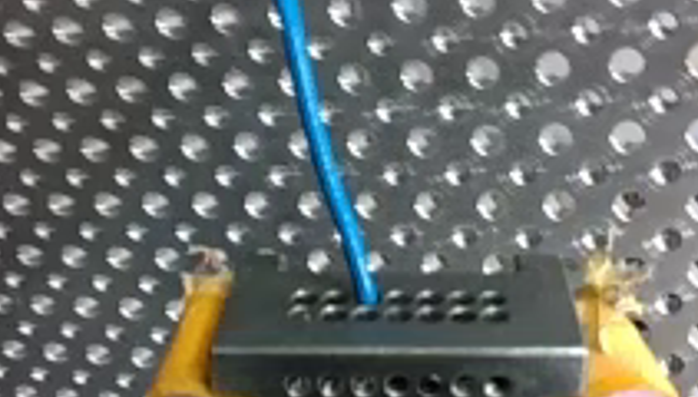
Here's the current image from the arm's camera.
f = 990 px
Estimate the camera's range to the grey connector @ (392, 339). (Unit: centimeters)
Somewhere near 11.3cm.

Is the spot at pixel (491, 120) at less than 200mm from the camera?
no

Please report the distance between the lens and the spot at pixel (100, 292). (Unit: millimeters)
Roughly 368mm from the viewpoint.

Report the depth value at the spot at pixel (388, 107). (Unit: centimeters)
About 30.1cm from the camera.

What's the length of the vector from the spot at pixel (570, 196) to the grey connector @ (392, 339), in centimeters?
The distance is about 18.3cm.

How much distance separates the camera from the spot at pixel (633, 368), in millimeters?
Close to 119mm.

